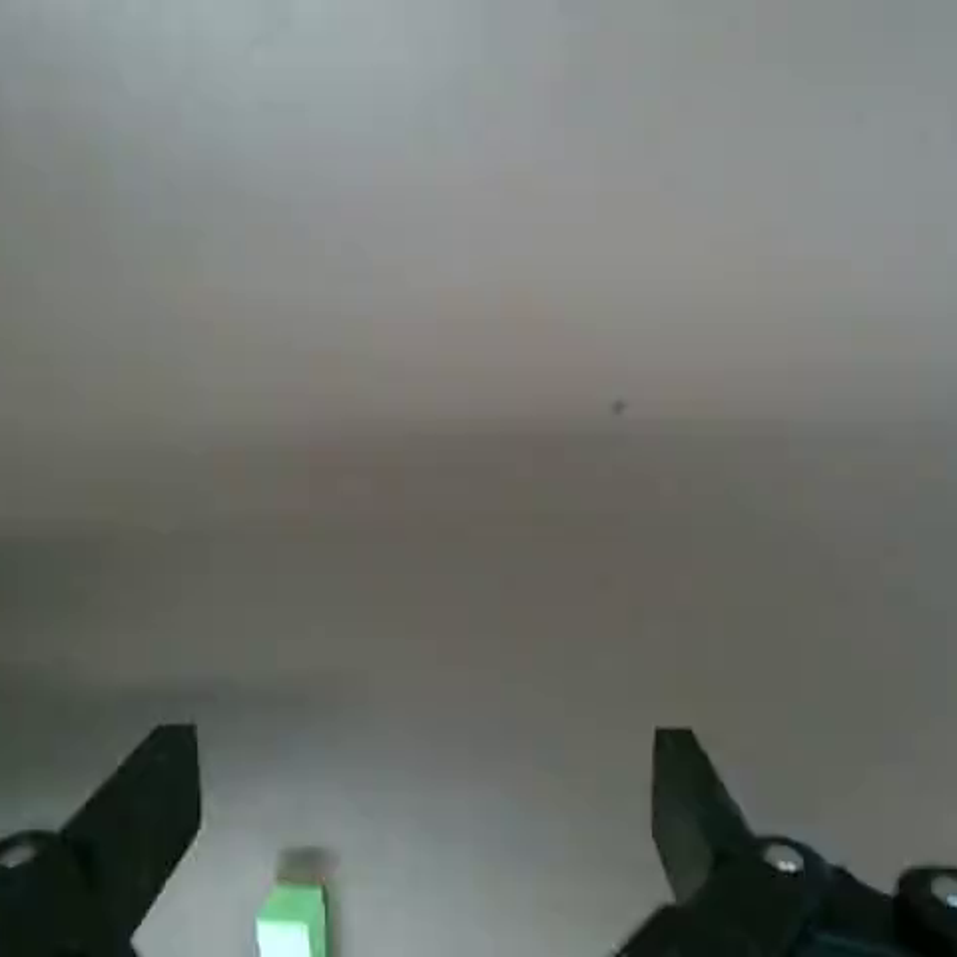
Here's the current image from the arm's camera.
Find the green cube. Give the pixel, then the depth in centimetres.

(292, 924), 29cm

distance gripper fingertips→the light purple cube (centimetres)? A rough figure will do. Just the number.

not visible

